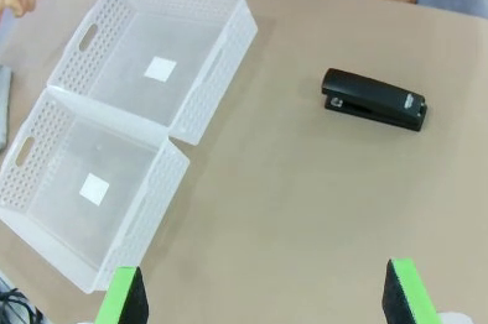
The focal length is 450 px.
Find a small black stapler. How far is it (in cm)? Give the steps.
Pixel: (354, 94)
Endpoints: (322, 86), (424, 112)
Apparent size = √((424 - 322)² + (112 - 86)²) = 105 px
Actual size ≈ 11.5 cm
Distance from the camera = focal length × actual size / apparent size = 450 × 11.5 / 105 = 49.3 cm
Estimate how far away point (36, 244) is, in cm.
55.2
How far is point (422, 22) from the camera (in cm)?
53.0
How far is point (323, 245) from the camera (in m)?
0.475
